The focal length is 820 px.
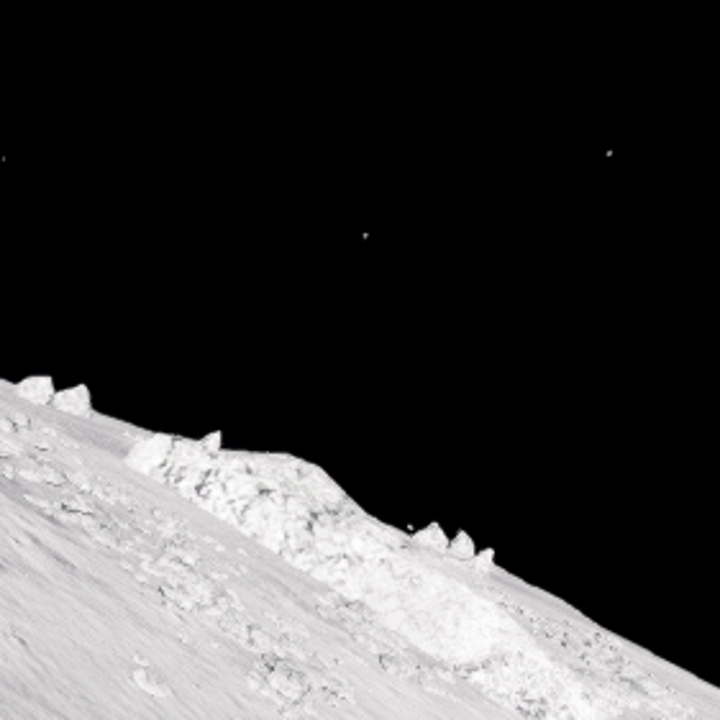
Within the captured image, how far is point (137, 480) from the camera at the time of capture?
126 feet

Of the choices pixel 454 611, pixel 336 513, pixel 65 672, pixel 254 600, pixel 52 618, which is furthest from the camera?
pixel 336 513

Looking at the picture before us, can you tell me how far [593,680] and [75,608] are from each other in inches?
1327

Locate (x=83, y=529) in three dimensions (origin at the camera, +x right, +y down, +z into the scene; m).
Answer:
(-9.50, 5.82, 26.90)

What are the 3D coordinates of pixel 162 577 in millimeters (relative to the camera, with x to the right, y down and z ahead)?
(-6645, 7183, 26643)

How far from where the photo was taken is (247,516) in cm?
3952

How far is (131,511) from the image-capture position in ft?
107

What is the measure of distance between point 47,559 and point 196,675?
5180 mm

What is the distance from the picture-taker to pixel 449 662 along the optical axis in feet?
119

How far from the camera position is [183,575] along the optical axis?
90.8ft

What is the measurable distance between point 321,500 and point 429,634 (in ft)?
27.5

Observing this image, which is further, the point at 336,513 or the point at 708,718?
the point at 708,718

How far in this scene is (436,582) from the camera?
127 ft

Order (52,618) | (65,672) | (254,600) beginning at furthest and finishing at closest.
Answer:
(254,600)
(52,618)
(65,672)

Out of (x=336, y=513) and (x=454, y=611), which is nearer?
(x=454, y=611)

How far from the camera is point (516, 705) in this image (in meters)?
35.8

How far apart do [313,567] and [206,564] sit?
8.40 metres

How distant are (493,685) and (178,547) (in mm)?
14414

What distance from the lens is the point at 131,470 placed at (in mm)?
39995

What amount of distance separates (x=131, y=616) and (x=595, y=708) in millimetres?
22814

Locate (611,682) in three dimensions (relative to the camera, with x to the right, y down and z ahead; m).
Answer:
(12.58, 17.24, 49.39)

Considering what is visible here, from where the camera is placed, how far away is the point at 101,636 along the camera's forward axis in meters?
19.8

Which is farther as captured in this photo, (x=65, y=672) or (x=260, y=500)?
(x=260, y=500)
